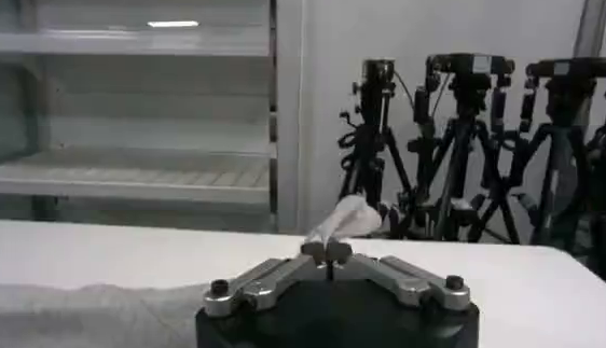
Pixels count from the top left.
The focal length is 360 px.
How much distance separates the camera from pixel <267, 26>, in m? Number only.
1.202
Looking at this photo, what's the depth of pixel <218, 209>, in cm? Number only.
133.3
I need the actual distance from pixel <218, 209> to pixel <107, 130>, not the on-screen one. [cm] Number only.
49.2
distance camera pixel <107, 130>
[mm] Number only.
1319
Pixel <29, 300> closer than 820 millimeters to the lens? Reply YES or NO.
YES
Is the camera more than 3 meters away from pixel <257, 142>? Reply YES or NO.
NO
